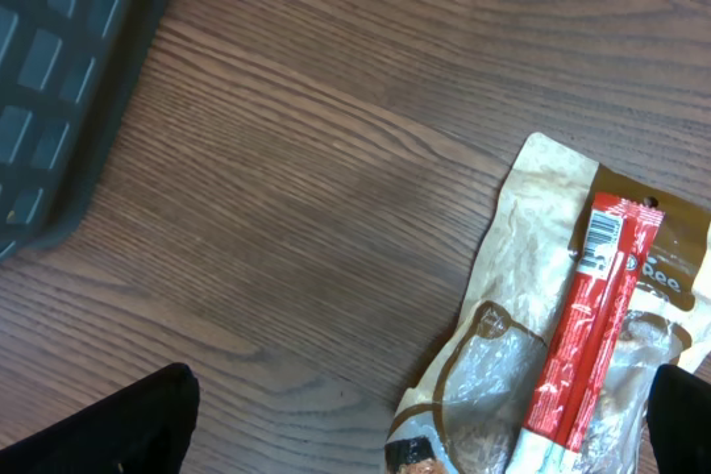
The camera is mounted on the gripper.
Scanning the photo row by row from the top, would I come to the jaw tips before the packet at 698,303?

No

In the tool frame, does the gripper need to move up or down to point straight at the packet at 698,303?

Down

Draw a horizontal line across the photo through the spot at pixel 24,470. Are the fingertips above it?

Yes

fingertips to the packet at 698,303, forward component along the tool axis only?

4.6 inches

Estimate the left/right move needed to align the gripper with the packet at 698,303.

Right 5.9 inches

